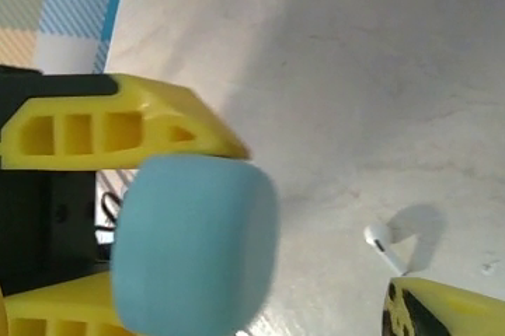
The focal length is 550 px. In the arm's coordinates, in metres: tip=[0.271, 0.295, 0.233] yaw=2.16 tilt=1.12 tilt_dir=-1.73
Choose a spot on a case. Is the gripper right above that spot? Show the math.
Case: pixel (194, 245)
Going straight down, the gripper lands: right of the picture
Gap right in the picture ≈ -0.020 m
Gap up in the picture ≈ 0.008 m
Picture right, in the arm's axes = (cos(yaw), sin(yaw)) = (cos(2.16), sin(2.16)) = (-0.556, 0.831)
Picture up, in the arm's axes = (-sin(yaw), cos(yaw)) = (-0.831, -0.556)
Move = gap right · picture right + gap up · picture up = -0.020 · (-0.556, 0.831) + 0.008 · (-0.831, -0.556) = (0.004, -0.021) m
Goal = tip + move = (0.271, 0.295) + (0.004, -0.021) = (0.275, 0.274) m
Distance to move = √(0.004² + (-0.021)²) = 0.021 m
Lined up (within 0.02 m)? 0.021 ≥ 0.02, so no
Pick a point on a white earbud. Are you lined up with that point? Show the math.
White earbud: pixel (386, 242)
Going straight down, the gripper lands: right of the picture
Gap right in the picture ≈ -0.131 m
Gap up in the picture ≈ -0.004 m
Picture right, in the arm's axes = (cos(yaw), sin(yaw)) = (cos(2.16), sin(2.16)) = (-0.556, 0.831)
Picture up, in the arm's axes = (-sin(yaw), cos(yaw)) = (-0.831, -0.556)
Move = gap right · picture right + gap up · picture up = -0.131 · (-0.556, 0.831) + (-0.004) · (-0.831, -0.556) = (0.076, -0.107) m
Goal = tip + move = (0.271, 0.295) + (0.076, -0.107) = (0.347, 0.188) m
Distance to move = √(0.076² + (-0.107)²) = 0.131 m
Lined up (within 0.02 m)? 0.131 ≥ 0.02, so no
